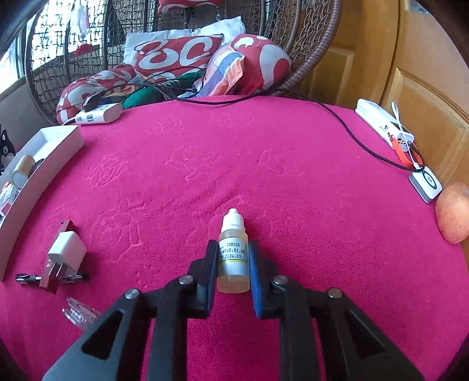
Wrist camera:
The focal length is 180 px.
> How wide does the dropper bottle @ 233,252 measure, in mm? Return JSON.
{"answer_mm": 19}
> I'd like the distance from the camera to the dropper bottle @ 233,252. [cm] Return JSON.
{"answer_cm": 10.7}
